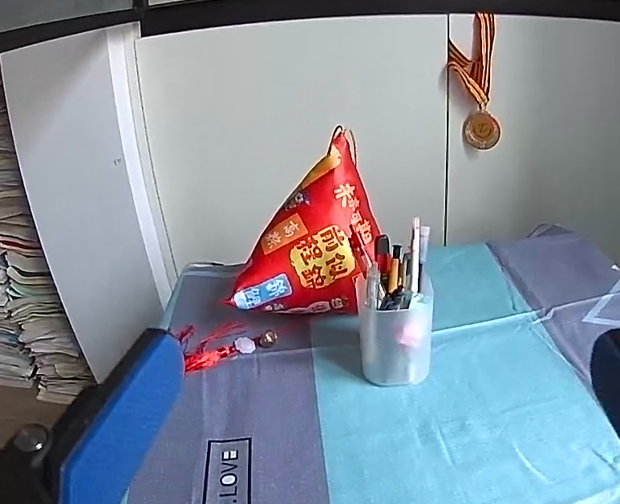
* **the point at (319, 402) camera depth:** 17.6 inches
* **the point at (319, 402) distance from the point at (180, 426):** 5.2 inches
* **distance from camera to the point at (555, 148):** 31.5 inches
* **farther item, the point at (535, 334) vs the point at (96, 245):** the point at (96, 245)
